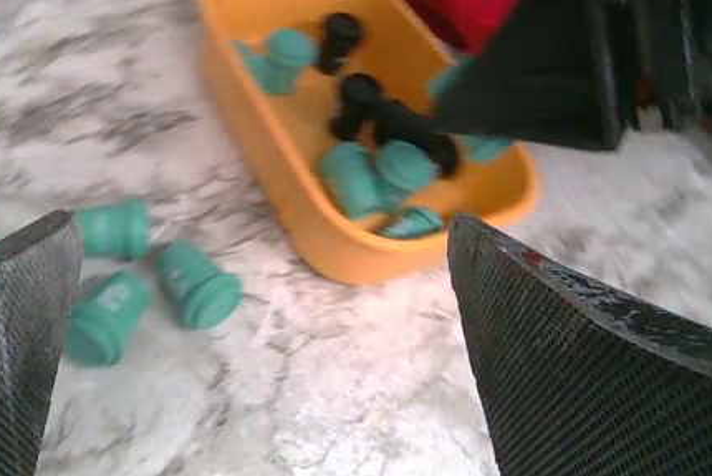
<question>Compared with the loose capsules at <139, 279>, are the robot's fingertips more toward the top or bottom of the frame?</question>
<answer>The robot's fingertips are closer to the top edge than the loose capsules at <139, 279>.</answer>
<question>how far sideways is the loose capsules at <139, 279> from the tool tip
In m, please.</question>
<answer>Something like 0.060 metres to the left.</answer>
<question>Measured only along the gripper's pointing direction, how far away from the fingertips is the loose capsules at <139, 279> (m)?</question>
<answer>Still 0.079 metres.</answer>
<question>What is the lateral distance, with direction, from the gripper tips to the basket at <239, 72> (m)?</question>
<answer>Around 0.012 metres to the left.</answer>
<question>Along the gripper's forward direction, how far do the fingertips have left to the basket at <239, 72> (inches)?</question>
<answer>Approximately 8.0 inches.</answer>
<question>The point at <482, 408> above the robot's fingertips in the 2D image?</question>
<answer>No.</answer>
